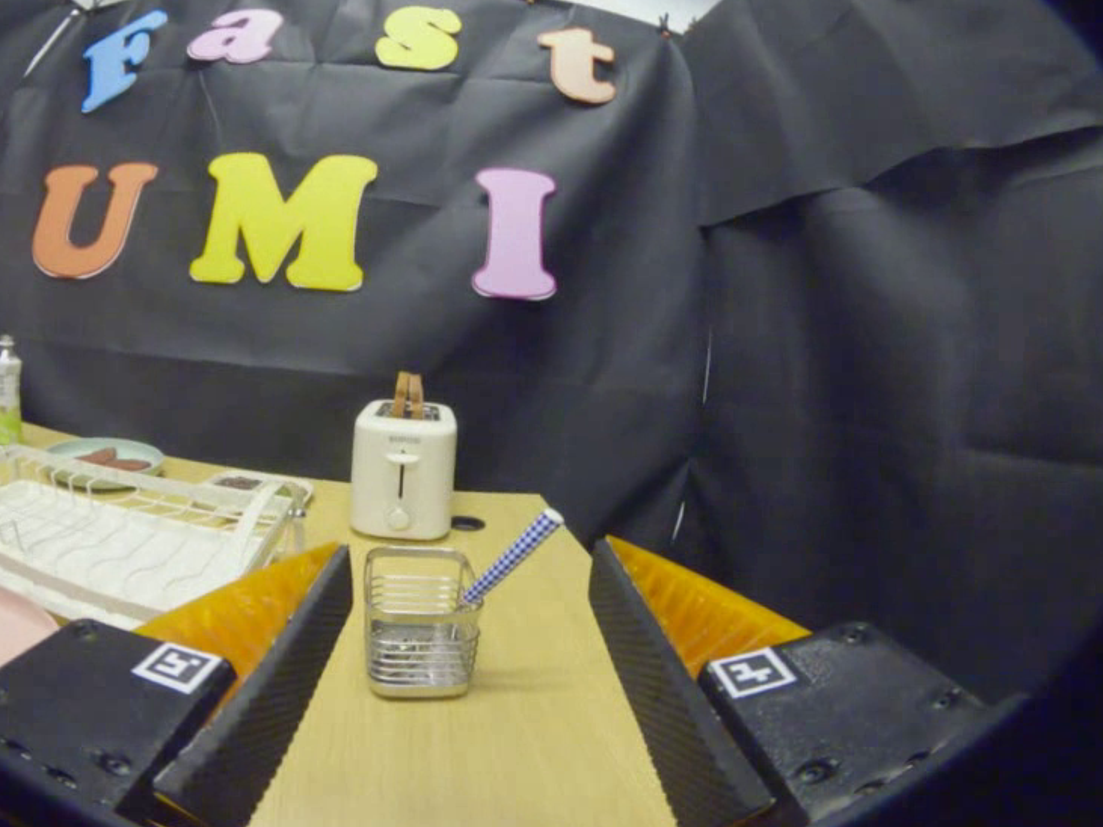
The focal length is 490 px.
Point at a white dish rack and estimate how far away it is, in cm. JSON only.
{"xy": [142, 569], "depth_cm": 30.2}
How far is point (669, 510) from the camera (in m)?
0.96
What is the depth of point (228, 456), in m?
0.81
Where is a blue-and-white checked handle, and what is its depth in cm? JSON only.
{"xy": [545, 524], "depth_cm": 25.1}
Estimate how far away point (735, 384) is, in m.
0.85
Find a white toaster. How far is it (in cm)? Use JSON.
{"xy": [403, 444], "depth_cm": 53.4}
